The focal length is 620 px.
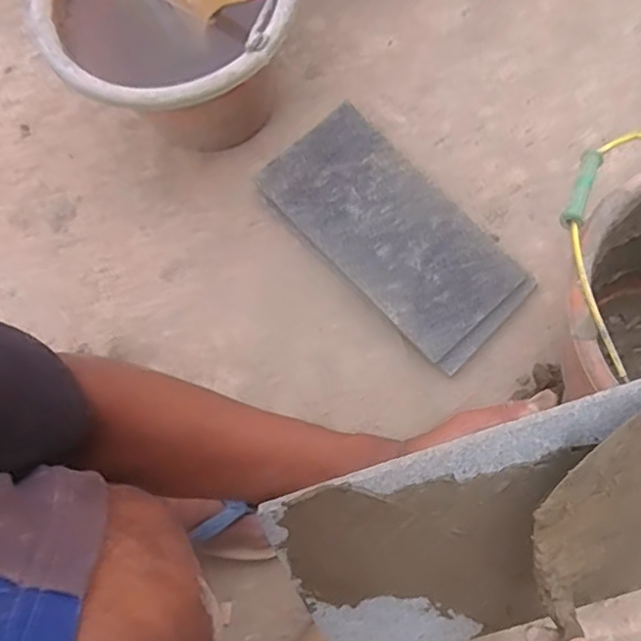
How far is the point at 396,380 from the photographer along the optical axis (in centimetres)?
68.7

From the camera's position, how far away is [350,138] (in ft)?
2.450

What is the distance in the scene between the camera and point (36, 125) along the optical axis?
84.6 centimetres

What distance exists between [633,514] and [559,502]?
7.5 centimetres

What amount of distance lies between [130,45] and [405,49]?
1.083 feet

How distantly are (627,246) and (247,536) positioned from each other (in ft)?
1.559

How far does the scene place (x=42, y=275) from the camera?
0.764 metres

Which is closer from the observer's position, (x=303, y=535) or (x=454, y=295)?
(x=303, y=535)

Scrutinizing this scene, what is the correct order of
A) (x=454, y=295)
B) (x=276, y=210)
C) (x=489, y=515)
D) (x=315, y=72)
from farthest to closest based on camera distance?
(x=315, y=72), (x=276, y=210), (x=454, y=295), (x=489, y=515)

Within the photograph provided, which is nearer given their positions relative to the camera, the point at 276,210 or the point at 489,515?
the point at 489,515

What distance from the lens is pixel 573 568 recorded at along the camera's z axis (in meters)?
0.318

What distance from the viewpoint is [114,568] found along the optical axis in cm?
23.5

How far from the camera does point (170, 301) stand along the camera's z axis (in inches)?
29.40

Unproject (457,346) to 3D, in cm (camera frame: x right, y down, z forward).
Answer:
(15.1, 2.9, 66.5)

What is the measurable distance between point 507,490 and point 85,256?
579mm

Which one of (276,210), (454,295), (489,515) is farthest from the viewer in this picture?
(276,210)

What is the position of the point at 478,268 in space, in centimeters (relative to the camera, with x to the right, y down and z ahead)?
(17.7, -5.7, 68.2)

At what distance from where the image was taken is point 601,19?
31.46 inches

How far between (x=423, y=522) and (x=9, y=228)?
64.4 centimetres

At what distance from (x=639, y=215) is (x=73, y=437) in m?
0.497

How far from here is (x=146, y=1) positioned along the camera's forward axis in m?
0.736

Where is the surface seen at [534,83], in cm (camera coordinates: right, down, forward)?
(27.3, -29.9, 78.1)
